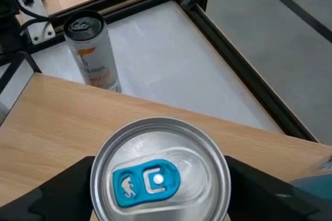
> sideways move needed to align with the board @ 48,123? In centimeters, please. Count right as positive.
-10.6
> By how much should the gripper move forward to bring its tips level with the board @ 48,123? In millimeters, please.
149
